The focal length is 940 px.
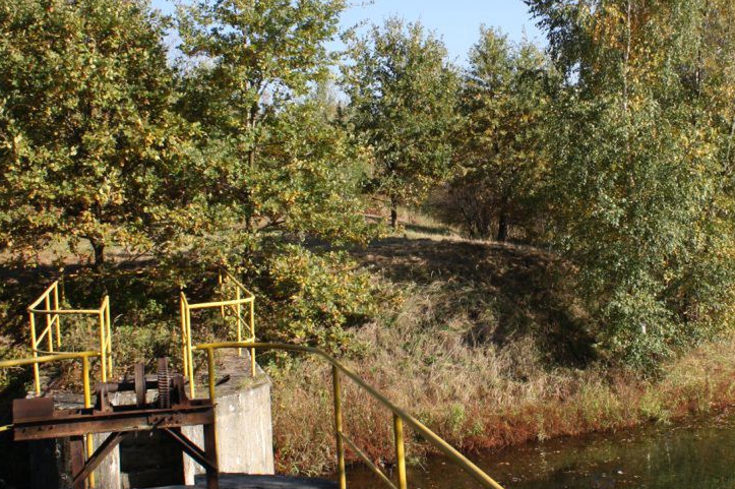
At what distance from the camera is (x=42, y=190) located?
15508 mm

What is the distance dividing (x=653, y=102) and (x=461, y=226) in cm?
1157

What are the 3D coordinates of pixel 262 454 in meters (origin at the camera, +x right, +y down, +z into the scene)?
(-1.25, 2.56, 11.73)

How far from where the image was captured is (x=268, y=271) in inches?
652

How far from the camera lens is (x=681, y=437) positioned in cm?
1655

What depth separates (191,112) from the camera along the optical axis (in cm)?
1703

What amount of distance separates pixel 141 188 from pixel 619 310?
30.0ft

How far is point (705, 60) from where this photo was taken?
20.2 meters

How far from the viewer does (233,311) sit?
15975 millimetres

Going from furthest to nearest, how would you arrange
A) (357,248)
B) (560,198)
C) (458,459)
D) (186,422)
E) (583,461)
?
1. (357,248)
2. (560,198)
3. (583,461)
4. (186,422)
5. (458,459)

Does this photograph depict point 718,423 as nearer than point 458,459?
No

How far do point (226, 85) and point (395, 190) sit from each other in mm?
9947

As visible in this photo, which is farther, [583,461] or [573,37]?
[573,37]

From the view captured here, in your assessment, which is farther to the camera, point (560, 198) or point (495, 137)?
point (495, 137)

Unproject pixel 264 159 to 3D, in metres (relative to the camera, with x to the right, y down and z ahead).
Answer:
(-1.78, -1.50, 16.70)

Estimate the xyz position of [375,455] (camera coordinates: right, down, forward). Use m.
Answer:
(0.15, 3.46, 15.61)

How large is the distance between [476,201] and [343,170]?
11.4 m

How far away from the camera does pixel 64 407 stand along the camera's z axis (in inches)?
447

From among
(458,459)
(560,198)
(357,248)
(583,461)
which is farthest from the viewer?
(357,248)

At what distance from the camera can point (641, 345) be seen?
17959 mm

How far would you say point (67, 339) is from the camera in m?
16.0

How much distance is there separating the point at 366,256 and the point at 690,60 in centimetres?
892

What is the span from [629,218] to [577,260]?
1.89m
